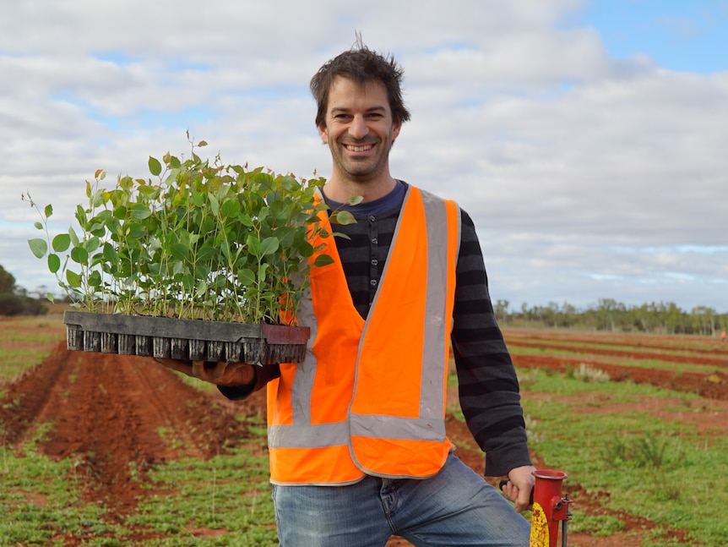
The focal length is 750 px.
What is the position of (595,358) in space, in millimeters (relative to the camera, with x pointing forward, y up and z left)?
(27969, -3168, -8609)

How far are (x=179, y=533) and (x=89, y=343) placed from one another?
14.3 ft

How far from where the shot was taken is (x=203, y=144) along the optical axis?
99.1 inches

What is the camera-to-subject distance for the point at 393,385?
2422 mm

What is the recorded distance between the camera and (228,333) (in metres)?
2.22

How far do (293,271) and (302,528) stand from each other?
2.64 ft

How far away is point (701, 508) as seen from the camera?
23.8 feet

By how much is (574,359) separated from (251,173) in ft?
87.8

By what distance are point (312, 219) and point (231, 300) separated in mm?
363

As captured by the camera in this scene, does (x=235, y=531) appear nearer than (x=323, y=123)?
No

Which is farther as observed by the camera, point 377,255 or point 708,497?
point 708,497

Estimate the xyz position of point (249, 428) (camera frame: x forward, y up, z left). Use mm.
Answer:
(10984, -2254, 1669)

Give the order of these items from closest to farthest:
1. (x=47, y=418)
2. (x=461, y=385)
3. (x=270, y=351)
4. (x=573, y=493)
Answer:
(x=270, y=351) → (x=461, y=385) → (x=573, y=493) → (x=47, y=418)

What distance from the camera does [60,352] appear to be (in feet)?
81.1

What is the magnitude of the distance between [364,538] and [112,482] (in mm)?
6223

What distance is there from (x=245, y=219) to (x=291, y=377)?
56 centimetres

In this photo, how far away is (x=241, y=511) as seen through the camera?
6.84 m

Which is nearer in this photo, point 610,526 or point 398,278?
point 398,278

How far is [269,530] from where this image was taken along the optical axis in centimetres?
626

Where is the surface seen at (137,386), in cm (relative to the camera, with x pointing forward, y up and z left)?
(1570, -236, 473)

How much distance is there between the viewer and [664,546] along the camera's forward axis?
6117 mm

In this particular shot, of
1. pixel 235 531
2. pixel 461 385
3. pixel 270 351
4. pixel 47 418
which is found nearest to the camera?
pixel 270 351

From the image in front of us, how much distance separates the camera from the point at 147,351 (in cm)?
231
